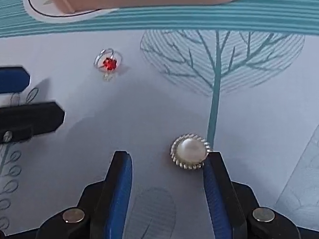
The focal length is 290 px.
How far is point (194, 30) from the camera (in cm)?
19.2
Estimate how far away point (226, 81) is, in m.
0.166
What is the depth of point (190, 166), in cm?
14.1
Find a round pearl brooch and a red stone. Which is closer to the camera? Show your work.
Round pearl brooch: at (190, 152), depth ~ 14.4 cm
Red stone: at (109, 62), depth ~ 19.4 cm
Compare the depths: 14.4 < 19.4
Closer to the camera: round pearl brooch
